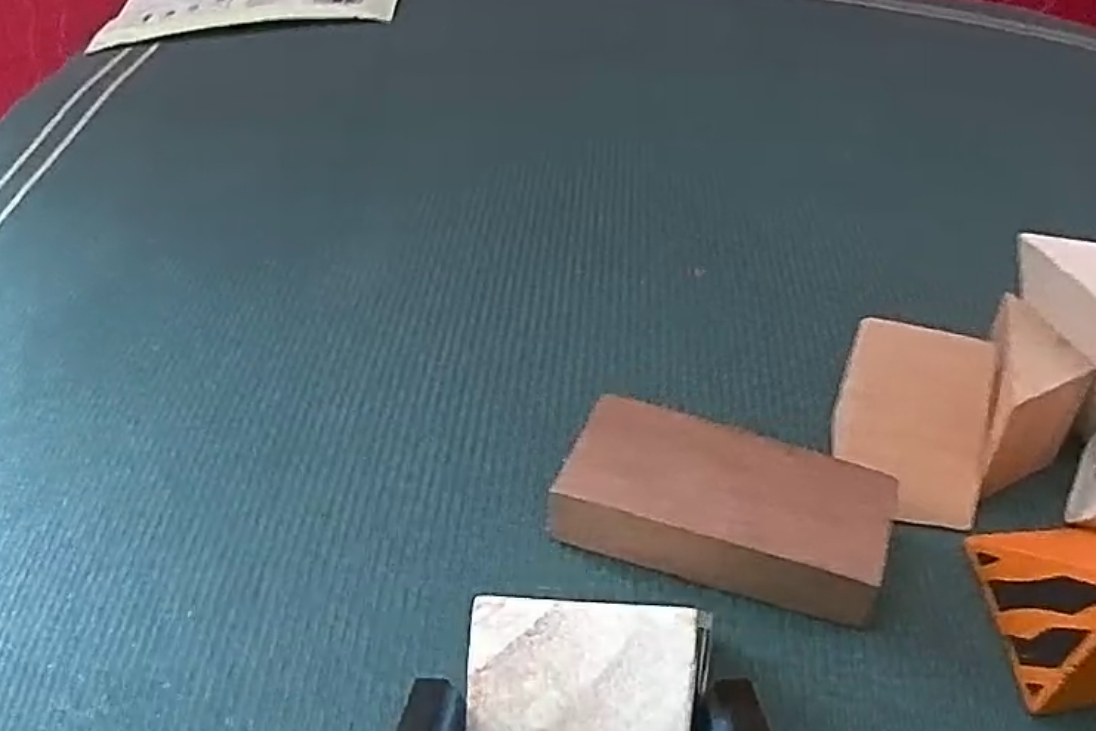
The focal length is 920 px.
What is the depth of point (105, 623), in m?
0.15
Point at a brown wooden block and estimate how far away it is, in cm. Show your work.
Location: (655, 486)
Endpoints: (566, 462), (886, 554)
Apparent span = √((886 − 566)² + (554 − 462)²) = 333 px
Physical span ≈ 5.9 cm
Distance = focal length × physical span ÷ apparent span = 920 × 5.9 ÷ 333 = 16.3 cm
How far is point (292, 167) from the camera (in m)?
0.26
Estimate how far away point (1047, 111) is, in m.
0.33
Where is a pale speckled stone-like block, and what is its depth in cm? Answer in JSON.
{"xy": [582, 693], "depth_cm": 11.2}
